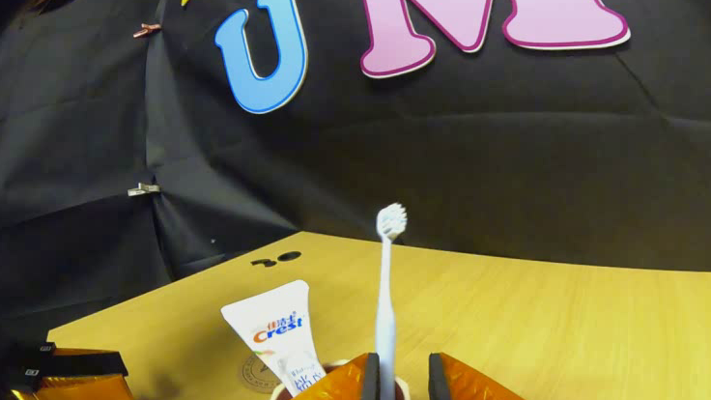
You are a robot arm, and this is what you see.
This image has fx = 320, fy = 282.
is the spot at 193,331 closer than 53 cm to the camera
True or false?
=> true
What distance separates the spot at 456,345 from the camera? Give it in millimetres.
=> about 258 mm
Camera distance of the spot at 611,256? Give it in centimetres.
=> about 29.7 cm
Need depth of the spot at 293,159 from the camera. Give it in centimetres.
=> about 63.2 cm
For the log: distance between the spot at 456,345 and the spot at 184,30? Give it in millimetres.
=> about 1111 mm
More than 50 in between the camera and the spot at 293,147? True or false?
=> false
